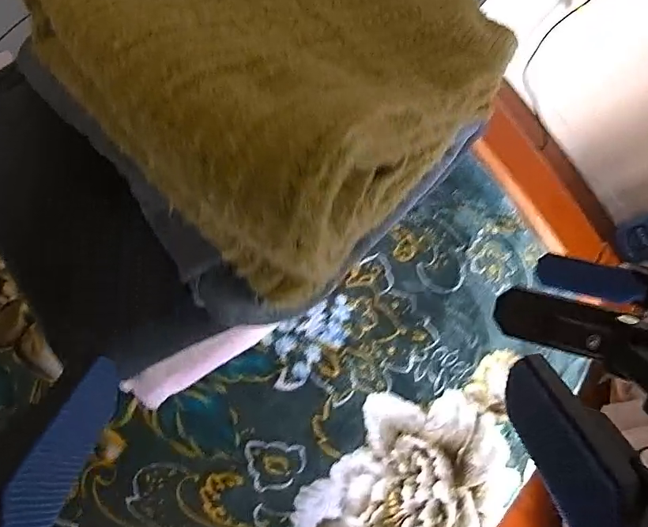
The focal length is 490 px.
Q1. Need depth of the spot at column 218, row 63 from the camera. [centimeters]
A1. Maybe 15.2 cm.

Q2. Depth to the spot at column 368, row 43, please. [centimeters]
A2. The spot at column 368, row 43 sits about 21.5 cm away.

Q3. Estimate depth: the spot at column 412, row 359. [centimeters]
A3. Roughly 47.9 cm.

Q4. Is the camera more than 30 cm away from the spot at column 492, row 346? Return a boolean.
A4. True

